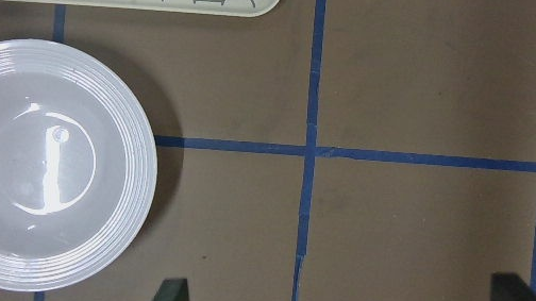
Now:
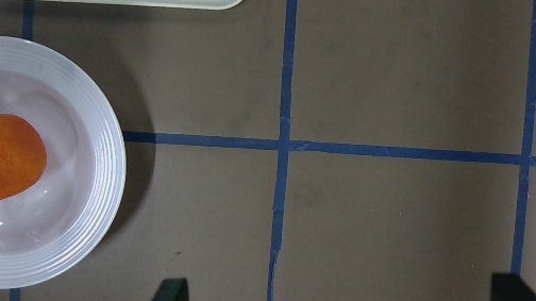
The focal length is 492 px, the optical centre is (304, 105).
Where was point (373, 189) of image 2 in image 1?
[397, 195]
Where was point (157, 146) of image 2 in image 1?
[185, 150]
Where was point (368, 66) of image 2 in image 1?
[393, 74]
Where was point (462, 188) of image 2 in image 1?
[483, 195]
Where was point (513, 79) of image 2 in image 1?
[533, 88]
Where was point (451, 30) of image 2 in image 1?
[474, 40]
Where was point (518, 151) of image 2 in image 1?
out of view
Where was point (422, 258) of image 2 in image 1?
[444, 264]
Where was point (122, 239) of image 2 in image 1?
[149, 243]
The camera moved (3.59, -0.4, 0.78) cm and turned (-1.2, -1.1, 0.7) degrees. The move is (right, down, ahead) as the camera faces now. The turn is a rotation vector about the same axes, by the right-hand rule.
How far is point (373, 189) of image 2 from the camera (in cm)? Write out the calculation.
Same point in image 1: (397, 195)
Lens distortion: small
Without the rotation = (397, 195) rotated by (1.2, 1.1, -0.7) degrees = (408, 184)
Disparity in x = 408 - 373 = 35 px
Pixels from centre = 408 - 304 = 104 px
Depth = (focal length * move right - pixels from centre * move ahead) / disparity = (492 * 3.59 - 104 * 0.78) / 35 = (1766.28 - 81.12) / 35 = 1685.16 / 35 = 48.1 cm
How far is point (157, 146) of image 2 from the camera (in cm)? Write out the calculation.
Same point in image 1: (185, 150)
Lens distortion: small
Without the rotation = (185, 150) rotated by (1.2, 1.1, -0.7) degrees = (196, 141)
Disparity in x = 196 - 157 = 39 px
Pixels from centre = 196 - 304 = -108 px
Depth = (focal length * move right - pixels from centre * move ahead) / disparity = (492 * 3.59 - (-108) * 0.78) / 39 = (1766.28 - (-84.24)) / 39 = 1850.52 / 39 = 47.4 cm
